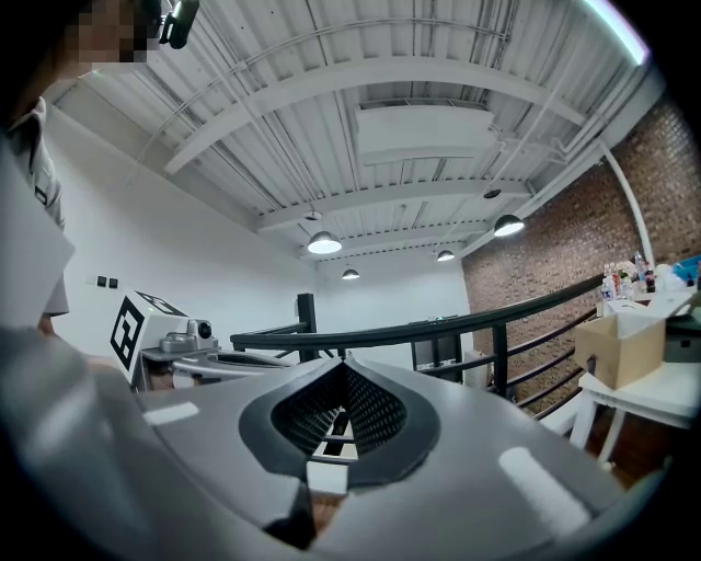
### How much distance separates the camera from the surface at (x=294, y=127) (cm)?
Around 143.9 centimeters.

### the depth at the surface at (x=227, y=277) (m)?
Around 2.233 meters.

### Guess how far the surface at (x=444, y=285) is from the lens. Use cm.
Around 571.4 centimeters.

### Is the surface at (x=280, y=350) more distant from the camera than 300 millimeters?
Yes.

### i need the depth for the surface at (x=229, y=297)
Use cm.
Around 223.9 centimeters.

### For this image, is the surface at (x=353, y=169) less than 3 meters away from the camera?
Yes.

